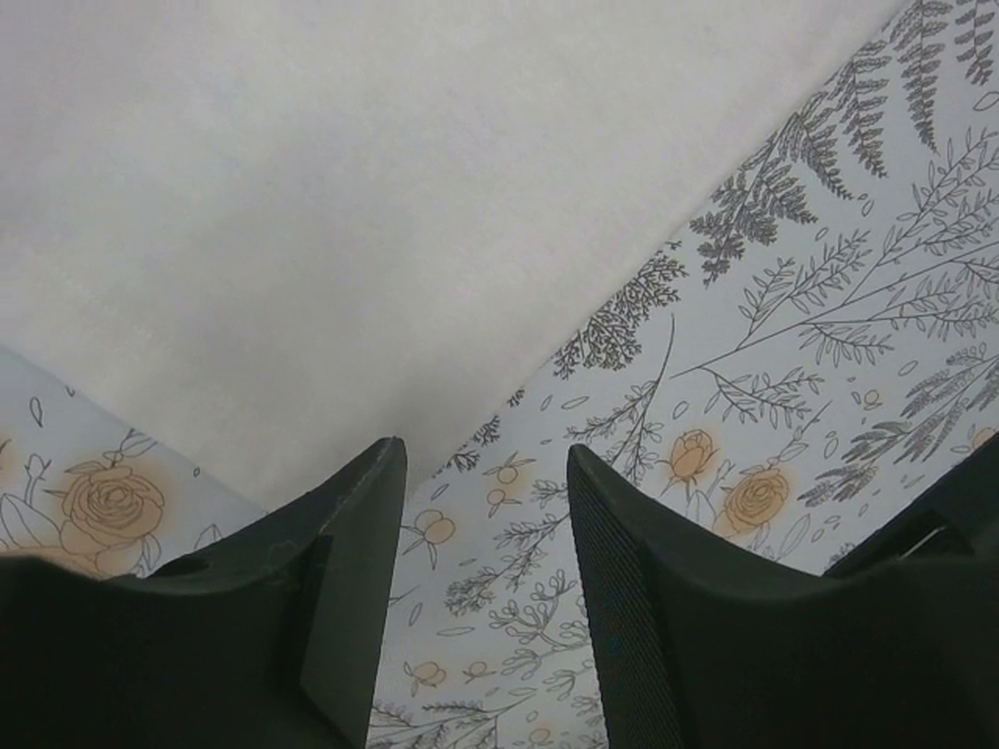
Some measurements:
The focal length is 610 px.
- Should a planner that only sees the right half of the picture be able to grasp the floral table cover @ (792, 367)?
= yes
- Which half of a mirrored copy of this photo contains the part of the cloth @ (306, 227), left or right?
= right
